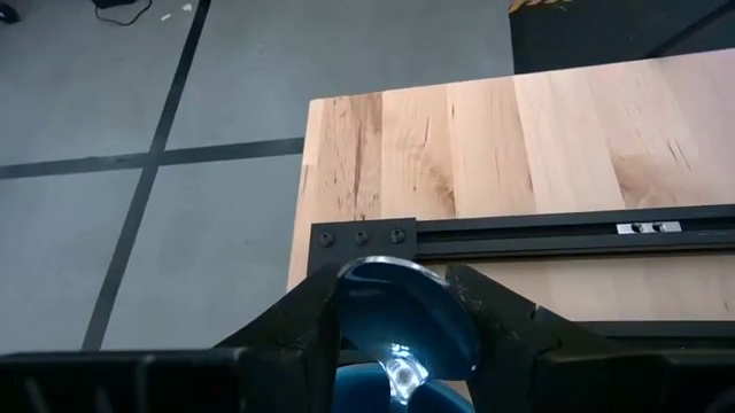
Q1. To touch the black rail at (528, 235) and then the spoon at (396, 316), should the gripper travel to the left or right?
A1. left

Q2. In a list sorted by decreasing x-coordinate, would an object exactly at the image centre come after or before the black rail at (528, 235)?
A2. after

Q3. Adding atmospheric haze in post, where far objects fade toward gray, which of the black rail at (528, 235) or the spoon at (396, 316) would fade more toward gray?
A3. the black rail

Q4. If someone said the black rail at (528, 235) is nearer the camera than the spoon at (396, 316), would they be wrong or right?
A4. wrong

